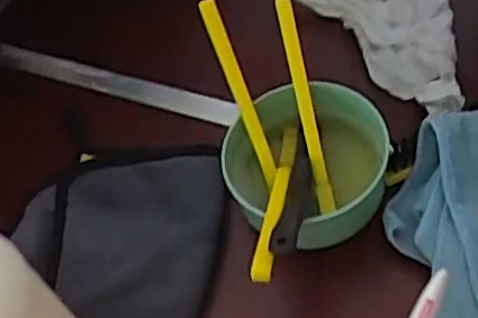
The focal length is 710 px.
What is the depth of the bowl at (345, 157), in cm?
51.2
